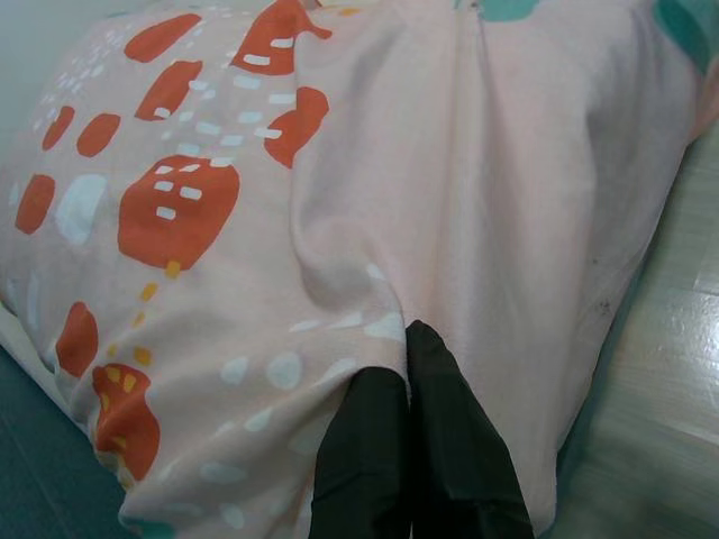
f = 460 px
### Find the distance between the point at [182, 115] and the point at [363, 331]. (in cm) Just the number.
15.7

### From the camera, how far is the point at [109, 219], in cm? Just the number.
19.9

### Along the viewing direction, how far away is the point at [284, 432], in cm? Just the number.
10.0

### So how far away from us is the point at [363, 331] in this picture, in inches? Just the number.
4.1

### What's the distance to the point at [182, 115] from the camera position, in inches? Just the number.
8.2

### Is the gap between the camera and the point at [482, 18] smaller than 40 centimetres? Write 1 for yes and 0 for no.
1

